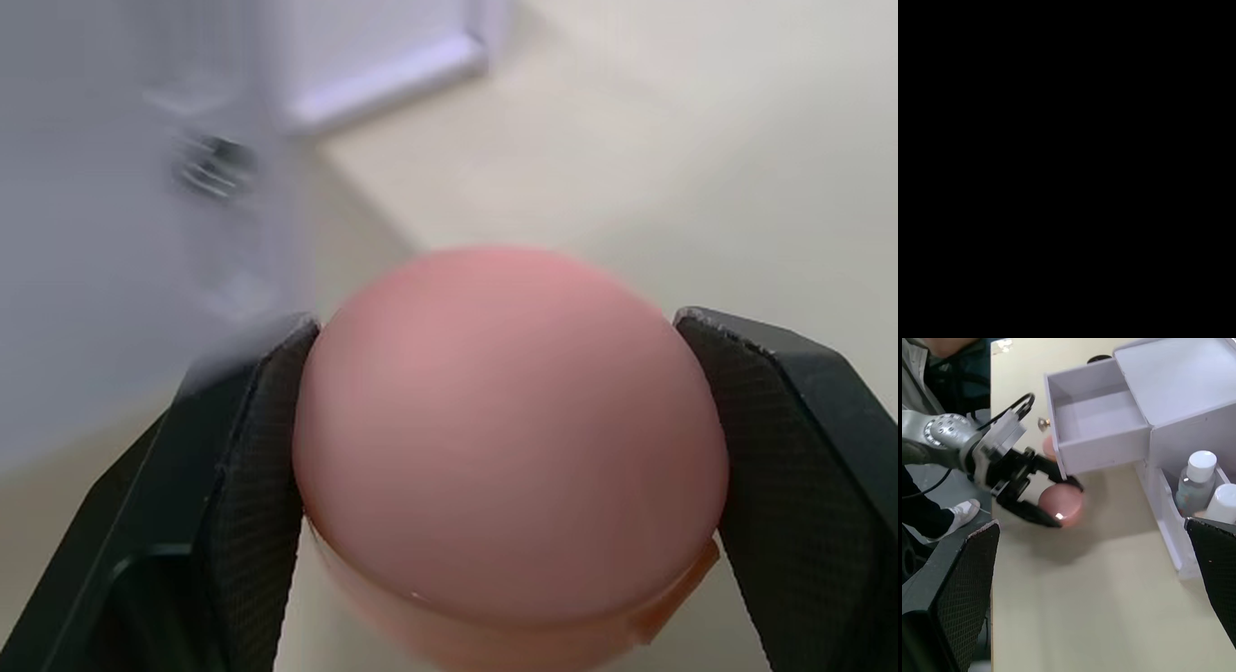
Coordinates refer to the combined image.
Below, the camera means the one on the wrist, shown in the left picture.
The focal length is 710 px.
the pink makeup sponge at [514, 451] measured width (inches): 1.9
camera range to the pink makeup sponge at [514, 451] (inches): 2.9
